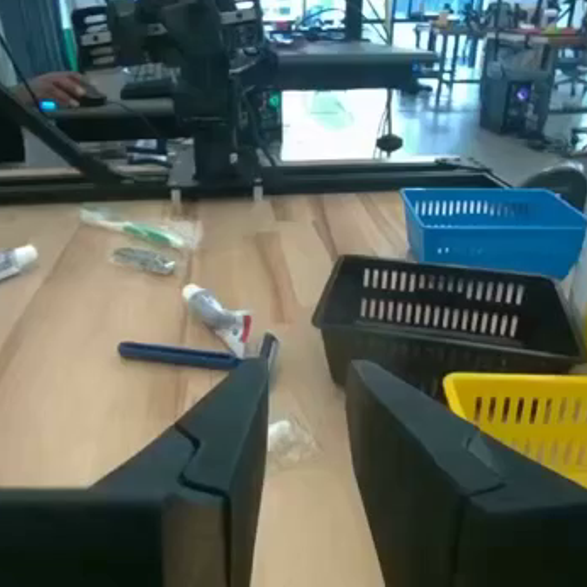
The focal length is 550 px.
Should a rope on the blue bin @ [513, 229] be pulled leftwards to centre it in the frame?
yes
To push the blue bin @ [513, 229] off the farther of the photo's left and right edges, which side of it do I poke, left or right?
right
